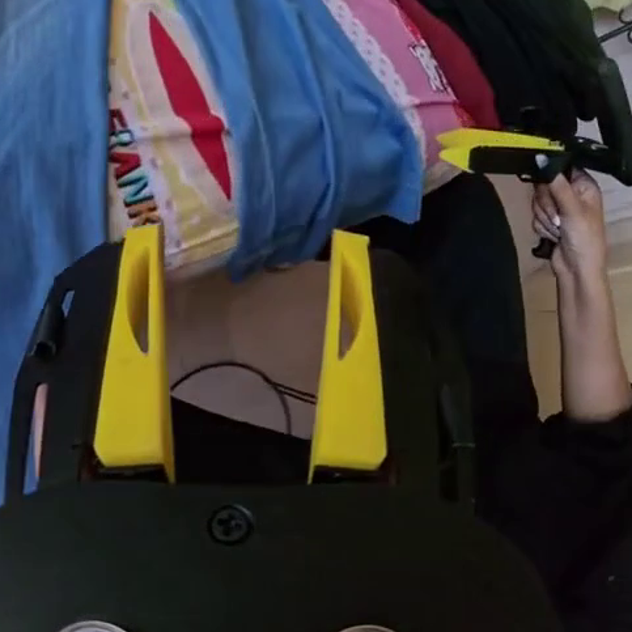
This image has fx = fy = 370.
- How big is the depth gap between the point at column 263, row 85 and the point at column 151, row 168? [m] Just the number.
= 0.050
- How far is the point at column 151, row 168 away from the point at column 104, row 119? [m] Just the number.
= 0.047
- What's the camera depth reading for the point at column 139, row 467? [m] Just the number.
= 0.063
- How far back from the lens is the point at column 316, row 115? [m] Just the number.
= 0.305
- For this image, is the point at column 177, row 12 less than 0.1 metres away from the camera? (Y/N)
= N
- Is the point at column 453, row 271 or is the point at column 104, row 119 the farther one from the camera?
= point at column 453, row 271
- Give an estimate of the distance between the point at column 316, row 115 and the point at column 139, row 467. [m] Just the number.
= 0.323
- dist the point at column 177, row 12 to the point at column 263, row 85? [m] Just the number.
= 0.103
